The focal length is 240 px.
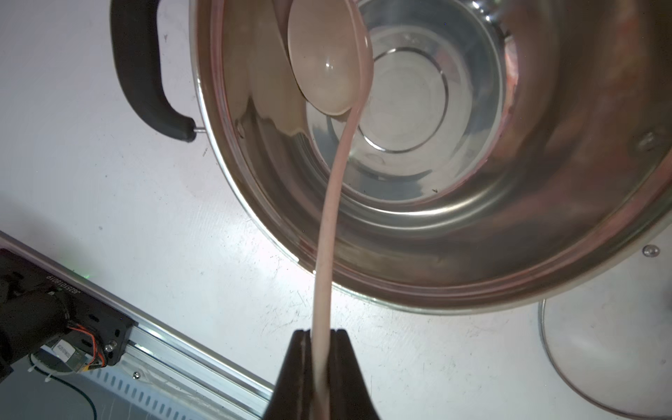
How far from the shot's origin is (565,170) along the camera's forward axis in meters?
0.15

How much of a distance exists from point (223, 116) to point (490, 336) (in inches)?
12.78

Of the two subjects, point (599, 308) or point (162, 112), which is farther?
point (599, 308)

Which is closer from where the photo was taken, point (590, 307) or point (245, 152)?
point (245, 152)

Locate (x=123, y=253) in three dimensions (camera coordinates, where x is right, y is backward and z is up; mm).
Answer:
(-250, -289, -50)

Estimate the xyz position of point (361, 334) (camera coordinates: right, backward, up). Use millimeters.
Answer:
(40, -275, -136)

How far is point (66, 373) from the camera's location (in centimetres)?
32.9

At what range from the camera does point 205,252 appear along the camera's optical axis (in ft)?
0.91

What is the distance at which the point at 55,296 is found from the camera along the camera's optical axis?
0.29 metres

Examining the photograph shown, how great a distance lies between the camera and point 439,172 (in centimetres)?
23.1

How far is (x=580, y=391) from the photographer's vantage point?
0.846ft

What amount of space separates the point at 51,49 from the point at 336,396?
411 millimetres

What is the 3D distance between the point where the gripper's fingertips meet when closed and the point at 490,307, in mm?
95

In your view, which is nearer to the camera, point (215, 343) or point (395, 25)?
point (395, 25)

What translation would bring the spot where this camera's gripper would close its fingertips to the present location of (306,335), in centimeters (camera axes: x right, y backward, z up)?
(-0.8, 0.8, 0.7)

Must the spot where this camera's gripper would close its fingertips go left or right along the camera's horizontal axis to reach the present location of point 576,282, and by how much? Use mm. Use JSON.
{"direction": "right", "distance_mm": 128}

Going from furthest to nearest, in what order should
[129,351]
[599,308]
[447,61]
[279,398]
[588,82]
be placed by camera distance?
[129,351] > [599,308] > [447,61] > [588,82] > [279,398]

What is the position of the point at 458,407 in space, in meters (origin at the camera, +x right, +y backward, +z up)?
(0.156, -0.278, -0.218)

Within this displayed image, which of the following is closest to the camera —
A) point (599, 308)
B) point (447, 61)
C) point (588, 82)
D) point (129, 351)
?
point (588, 82)

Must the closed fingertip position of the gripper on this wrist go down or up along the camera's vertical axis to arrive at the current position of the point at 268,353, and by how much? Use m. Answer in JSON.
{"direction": "down", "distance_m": 0.116}

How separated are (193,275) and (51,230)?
190mm

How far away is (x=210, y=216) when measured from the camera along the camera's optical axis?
26.8 cm

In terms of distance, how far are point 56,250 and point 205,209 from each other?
214 millimetres

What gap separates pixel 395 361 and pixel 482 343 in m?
0.10

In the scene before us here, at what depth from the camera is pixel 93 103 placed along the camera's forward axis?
0.26 metres

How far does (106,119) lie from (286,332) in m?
0.30

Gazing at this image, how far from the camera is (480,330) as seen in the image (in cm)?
25.8
